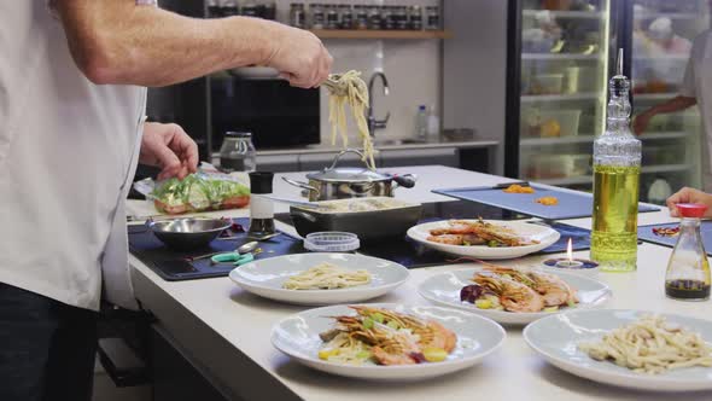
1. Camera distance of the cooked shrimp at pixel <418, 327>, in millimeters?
1766
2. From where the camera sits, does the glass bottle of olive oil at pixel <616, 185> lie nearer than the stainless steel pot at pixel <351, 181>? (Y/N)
Y
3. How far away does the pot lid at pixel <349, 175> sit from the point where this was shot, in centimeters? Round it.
277
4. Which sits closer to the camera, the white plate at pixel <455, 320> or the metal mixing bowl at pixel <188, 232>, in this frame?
white plate
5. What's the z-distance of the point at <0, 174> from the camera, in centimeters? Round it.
189
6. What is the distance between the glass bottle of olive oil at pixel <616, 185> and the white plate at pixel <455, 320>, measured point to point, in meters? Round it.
0.48
